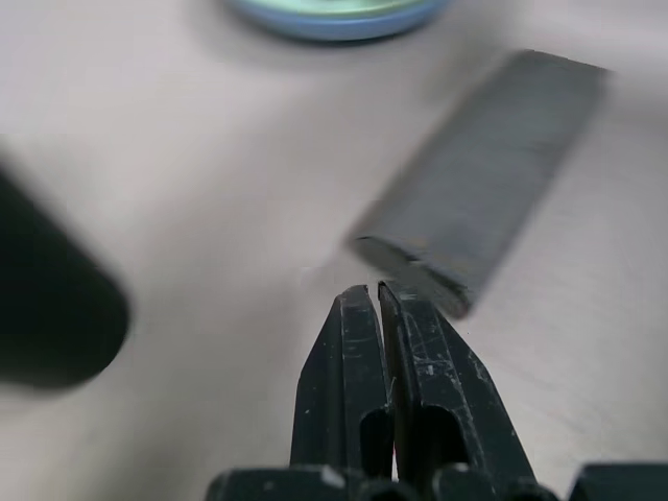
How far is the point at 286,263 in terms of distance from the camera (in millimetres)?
179

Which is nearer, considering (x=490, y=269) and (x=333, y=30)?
(x=490, y=269)

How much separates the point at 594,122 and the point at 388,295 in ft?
0.66

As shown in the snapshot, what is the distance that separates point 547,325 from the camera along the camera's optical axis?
16.1 centimetres

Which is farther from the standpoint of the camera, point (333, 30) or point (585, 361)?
point (333, 30)

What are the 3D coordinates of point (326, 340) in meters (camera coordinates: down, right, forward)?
(0.016, -0.001, 0.076)

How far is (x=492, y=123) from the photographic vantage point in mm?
203

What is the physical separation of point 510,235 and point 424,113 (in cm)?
9.8

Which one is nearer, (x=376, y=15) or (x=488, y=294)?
(x=488, y=294)

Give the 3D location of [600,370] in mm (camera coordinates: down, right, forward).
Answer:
(44, 99, 151)

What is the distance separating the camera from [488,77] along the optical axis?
24.2 centimetres

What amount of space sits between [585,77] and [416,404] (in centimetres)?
23.7

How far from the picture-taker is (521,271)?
17.3 cm

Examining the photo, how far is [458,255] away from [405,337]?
0.314ft

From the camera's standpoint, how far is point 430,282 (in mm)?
159

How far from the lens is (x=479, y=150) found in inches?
7.62

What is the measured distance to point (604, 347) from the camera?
0.16 meters
